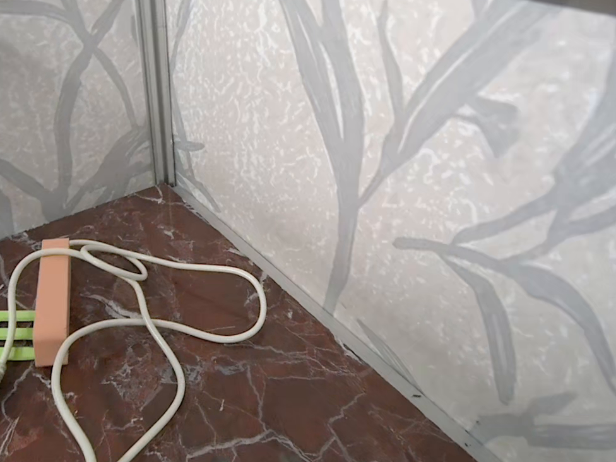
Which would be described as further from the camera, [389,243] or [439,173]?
[389,243]

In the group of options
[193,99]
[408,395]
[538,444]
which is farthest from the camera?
[193,99]

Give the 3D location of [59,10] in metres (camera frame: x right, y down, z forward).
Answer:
(-0.334, -0.276, 0.528)

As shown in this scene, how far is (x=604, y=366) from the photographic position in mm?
359

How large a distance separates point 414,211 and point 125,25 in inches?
19.22

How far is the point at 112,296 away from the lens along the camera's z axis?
1.667ft

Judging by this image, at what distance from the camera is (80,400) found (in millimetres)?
399

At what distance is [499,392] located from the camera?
42.9 centimetres

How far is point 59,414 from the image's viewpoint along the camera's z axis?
38.5 centimetres

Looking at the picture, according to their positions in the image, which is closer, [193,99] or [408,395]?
[408,395]

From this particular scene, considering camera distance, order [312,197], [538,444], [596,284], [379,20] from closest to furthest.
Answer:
[596,284], [379,20], [538,444], [312,197]

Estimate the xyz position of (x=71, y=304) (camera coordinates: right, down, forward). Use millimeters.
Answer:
(-294, 84, 489)

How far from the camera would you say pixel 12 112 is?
1.766 ft

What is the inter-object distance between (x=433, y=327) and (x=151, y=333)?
30.3 cm

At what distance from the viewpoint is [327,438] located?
41.5 centimetres

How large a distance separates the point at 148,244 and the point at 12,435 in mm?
281

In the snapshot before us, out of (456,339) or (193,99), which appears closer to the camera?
(456,339)

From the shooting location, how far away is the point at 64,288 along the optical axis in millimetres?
440

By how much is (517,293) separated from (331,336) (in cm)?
20.5

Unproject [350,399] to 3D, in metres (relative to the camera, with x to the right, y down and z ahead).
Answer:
(0.040, 0.163, 0.450)

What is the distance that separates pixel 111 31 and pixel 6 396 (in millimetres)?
471

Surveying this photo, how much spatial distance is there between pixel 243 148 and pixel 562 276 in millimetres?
391

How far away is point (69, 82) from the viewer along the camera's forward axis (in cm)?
57.6
